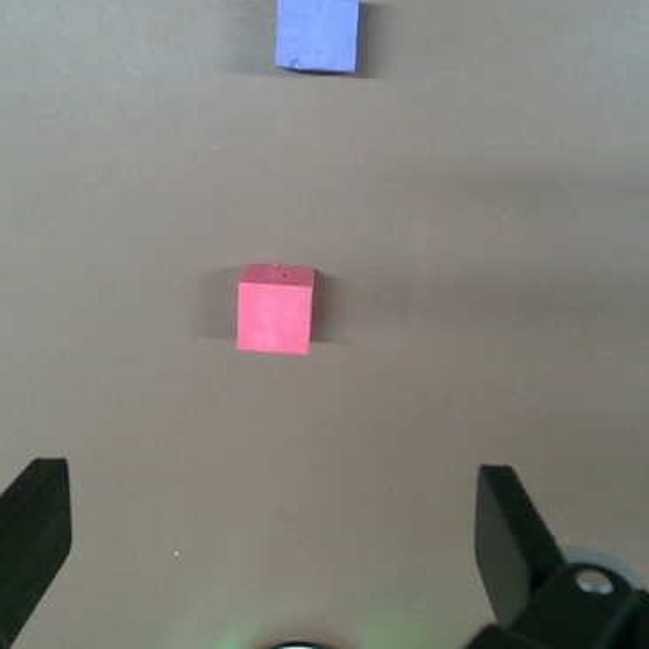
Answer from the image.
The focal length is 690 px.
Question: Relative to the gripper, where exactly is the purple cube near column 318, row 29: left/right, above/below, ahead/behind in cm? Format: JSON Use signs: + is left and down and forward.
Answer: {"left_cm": -1.0, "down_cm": -19.1, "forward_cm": 37.3}

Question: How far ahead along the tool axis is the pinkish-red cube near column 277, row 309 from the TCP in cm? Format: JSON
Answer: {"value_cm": 40.2}

